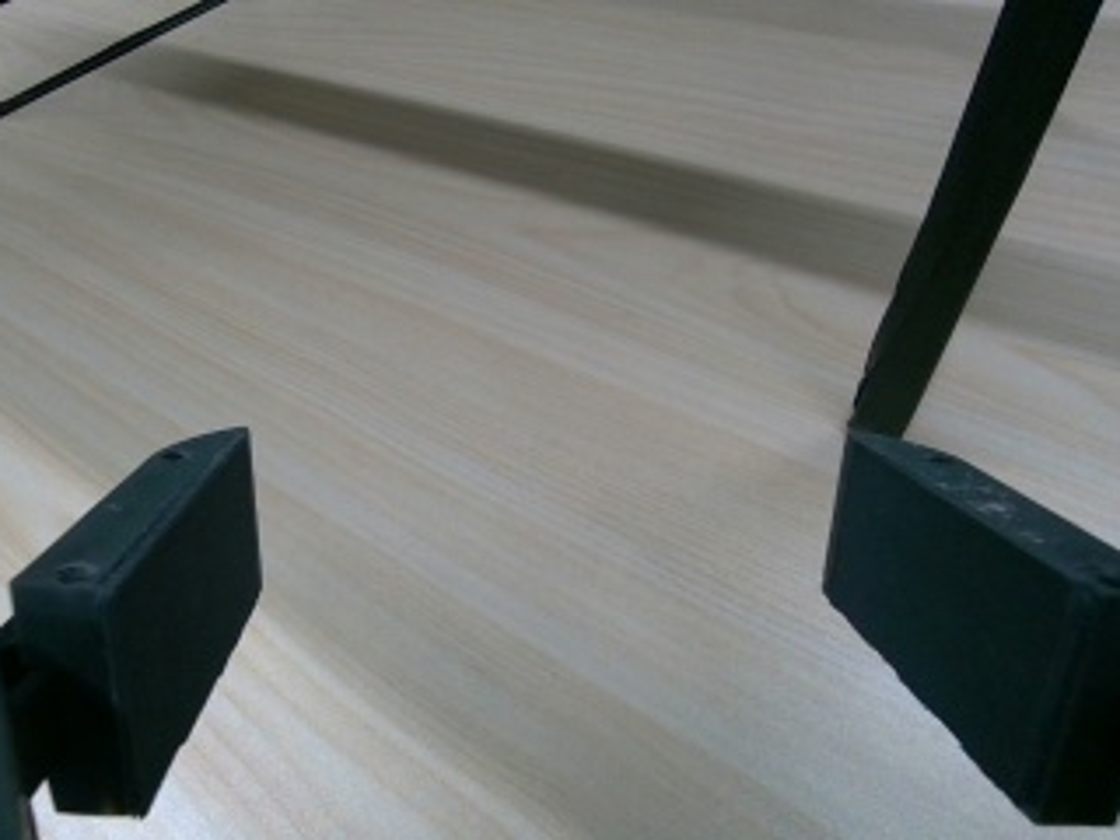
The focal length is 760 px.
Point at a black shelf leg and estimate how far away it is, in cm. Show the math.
Position in the image: (964, 211)
Endpoints: (935, 195), (1002, 224)
Size in the image = sqrt((1002 - 935)^2 + (224 - 195)^2) = 73 px
True size: about 1.8 cm
Depth = focal length * true size / size in the image = 760 * 1.8 / 73 = 18.7 cm
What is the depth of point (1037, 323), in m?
0.292
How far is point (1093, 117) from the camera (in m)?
0.387
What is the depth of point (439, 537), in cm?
25.7
